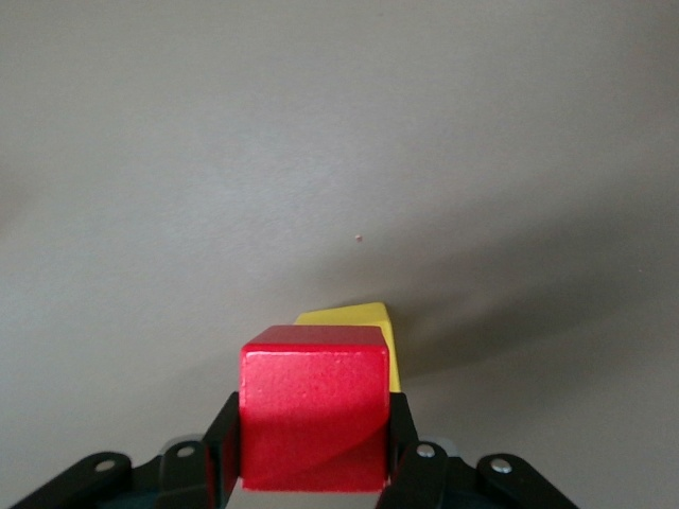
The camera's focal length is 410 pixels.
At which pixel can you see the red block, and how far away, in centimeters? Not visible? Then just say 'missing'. x=313, y=408, 13.3 cm
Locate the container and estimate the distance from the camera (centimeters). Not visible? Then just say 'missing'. missing
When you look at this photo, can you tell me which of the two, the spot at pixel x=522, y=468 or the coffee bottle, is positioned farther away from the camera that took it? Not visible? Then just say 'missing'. missing
